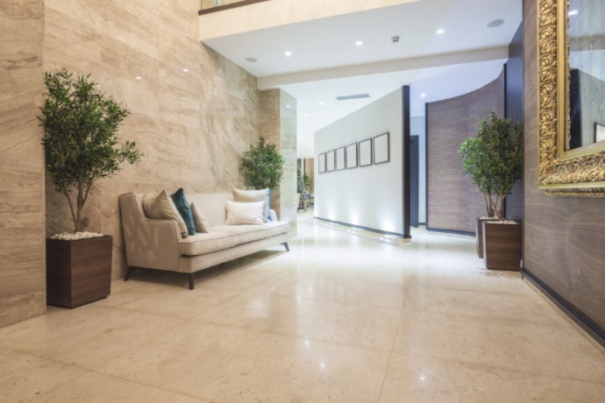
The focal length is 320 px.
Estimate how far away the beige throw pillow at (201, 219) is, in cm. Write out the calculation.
Edge pixels: (191, 202), (204, 233)
Physical span ≈ 41.7 cm
Apparent span = √((204 - 191)² + (233 - 202)²) = 34 px
Depth = focal length · physical span / apparent span = 320 · 41.7 / 34 = 392.5 cm
